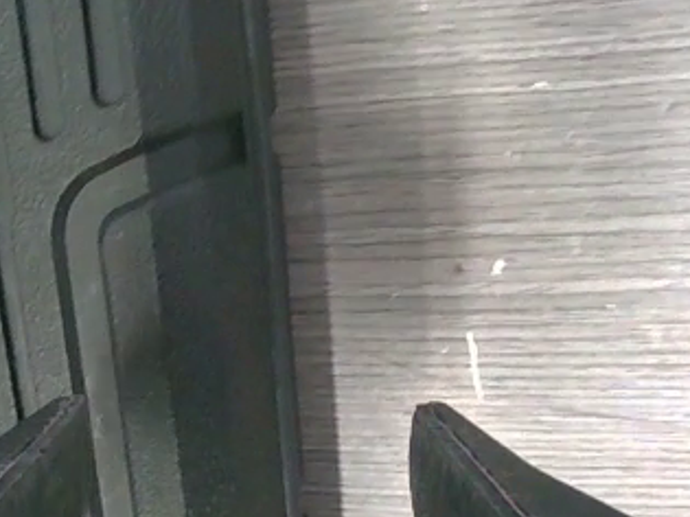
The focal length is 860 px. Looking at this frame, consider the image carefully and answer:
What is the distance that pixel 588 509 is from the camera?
9.6 cm

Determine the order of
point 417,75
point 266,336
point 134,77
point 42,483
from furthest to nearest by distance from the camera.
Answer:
1. point 417,75
2. point 266,336
3. point 134,77
4. point 42,483

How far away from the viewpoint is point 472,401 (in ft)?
0.695

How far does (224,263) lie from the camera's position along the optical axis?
0.513 feet

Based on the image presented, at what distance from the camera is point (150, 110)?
145 millimetres

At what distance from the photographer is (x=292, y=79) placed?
205 millimetres

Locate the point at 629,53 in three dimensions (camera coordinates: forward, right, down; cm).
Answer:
(19.1, 6.0, -4.3)

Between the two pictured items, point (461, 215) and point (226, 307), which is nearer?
point (226, 307)

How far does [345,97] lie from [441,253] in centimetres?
4.3

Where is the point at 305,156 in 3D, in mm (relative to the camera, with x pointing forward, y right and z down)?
(208, -10, -24)

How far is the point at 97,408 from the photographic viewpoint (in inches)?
6.17

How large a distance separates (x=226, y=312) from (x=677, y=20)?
0.112 metres

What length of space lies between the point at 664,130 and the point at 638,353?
50 millimetres

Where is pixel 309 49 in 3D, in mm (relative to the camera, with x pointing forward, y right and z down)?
(203, -9, -48)

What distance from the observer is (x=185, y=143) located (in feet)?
0.488

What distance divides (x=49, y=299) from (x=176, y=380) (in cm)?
2.8

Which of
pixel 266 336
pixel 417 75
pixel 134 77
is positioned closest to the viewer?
pixel 134 77

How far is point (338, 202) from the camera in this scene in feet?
0.683

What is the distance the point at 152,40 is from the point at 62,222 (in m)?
0.036

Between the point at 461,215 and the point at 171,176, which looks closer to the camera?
the point at 171,176

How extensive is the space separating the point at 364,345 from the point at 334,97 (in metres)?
0.060

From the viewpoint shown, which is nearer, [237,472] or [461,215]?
[237,472]

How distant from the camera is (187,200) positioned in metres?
0.150
